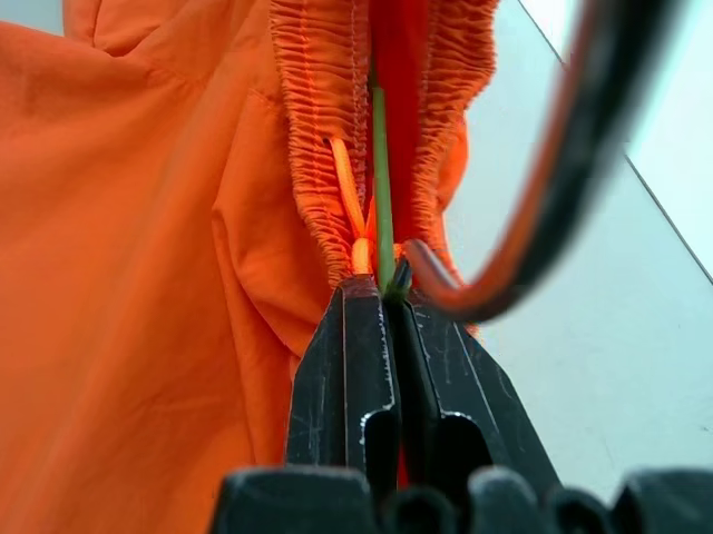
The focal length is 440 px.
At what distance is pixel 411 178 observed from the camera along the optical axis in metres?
0.110

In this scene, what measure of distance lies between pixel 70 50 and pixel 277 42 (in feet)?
0.400

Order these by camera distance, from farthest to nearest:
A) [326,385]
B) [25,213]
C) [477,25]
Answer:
[25,213], [477,25], [326,385]

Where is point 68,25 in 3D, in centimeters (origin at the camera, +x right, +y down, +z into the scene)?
(-12.5, -10.7, 19.2)

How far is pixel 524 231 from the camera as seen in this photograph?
66 millimetres

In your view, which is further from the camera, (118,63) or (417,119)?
(118,63)

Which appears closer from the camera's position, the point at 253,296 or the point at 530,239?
the point at 530,239

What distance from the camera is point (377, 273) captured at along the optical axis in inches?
3.67

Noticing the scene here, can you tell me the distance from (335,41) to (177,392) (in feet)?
0.354

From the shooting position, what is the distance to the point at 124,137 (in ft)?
0.531

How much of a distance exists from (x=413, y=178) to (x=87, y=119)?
0.457ft

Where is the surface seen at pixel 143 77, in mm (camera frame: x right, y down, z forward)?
(-83, -76, 174)

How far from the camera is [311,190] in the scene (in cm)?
10.7

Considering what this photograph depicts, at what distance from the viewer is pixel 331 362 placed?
2.60 inches

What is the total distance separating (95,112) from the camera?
0.562 ft

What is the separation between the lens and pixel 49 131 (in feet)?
0.565

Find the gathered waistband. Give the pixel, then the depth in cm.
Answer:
[324, 124], 10.8 cm

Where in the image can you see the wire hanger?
(381,167)

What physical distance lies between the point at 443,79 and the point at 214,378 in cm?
10.6
